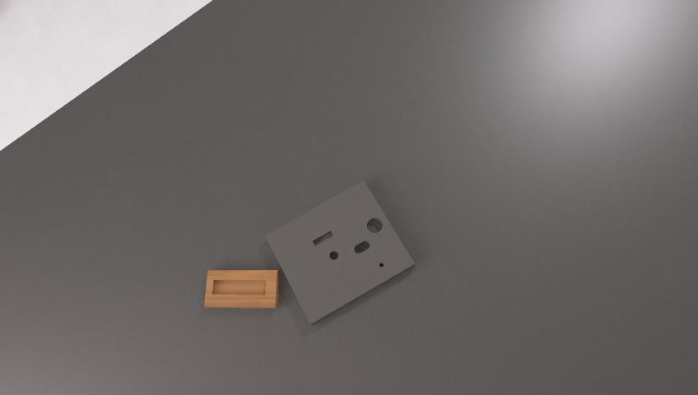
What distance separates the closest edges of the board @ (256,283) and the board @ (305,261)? 0.5 cm
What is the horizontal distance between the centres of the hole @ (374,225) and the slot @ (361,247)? 2.6 cm
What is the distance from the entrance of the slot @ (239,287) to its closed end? 0.4 cm
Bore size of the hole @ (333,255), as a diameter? 0.9 cm
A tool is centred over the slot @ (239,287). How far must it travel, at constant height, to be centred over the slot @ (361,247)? 13.4 cm
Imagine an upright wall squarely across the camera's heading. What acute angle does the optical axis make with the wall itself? 19°
